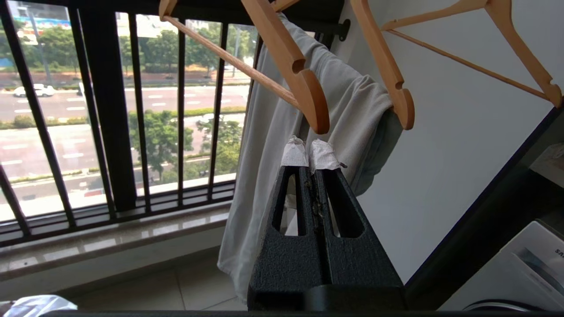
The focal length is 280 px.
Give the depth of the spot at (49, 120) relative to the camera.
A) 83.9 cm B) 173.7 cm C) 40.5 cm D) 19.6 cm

A)

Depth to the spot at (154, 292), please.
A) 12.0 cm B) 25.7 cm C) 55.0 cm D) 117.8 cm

D)

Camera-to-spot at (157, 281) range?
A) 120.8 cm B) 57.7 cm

A)

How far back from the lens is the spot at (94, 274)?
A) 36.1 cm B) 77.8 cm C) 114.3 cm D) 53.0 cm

C)

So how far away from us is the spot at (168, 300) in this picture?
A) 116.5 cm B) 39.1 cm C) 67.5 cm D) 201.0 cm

A)

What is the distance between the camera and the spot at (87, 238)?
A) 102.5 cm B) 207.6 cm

A)

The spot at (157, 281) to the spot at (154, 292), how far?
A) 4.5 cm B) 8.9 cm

A)

